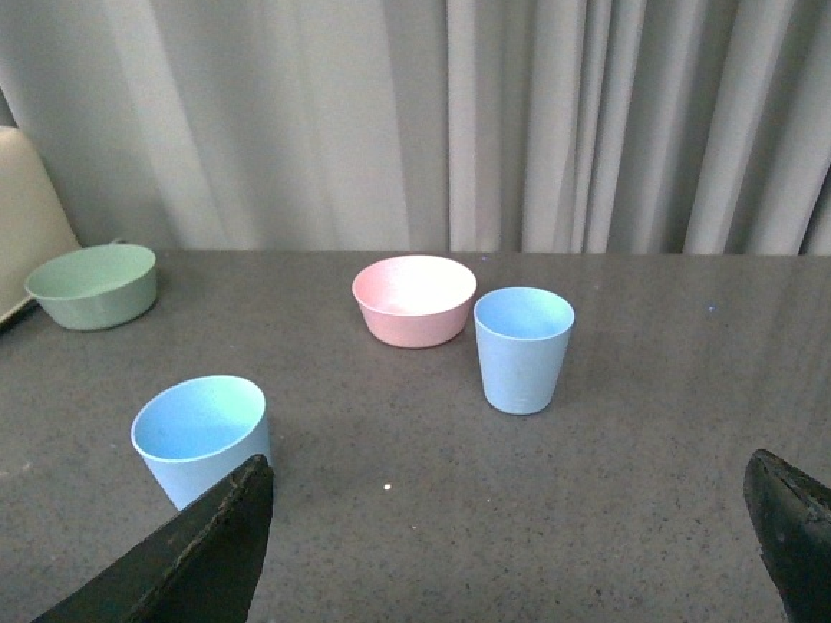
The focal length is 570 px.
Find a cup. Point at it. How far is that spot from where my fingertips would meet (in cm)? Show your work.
Where the fingertips would meet: at (504, 468), depth ≈ 10.0 cm
Cup: at (524, 325), depth ≈ 48.7 cm
Forward = object depth - fingertip depth = 48.7 - 10.0 = 38.7 cm
Right of the fingertips ≈ 4.7 cm
Down from the fingertips ≈ -3.5 cm
Total distance = sqrt(forward^2 + right^2 + down^2) = sqrt(38.7^2 + 4.7^2 + (-3.5)^2) = 39.1 cm
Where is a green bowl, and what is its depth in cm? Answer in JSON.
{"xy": [91, 279], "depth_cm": 64.5}
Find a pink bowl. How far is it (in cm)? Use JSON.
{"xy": [412, 297], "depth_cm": 61.9}
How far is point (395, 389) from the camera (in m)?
0.499
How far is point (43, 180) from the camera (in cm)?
65.4
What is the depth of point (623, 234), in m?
0.741
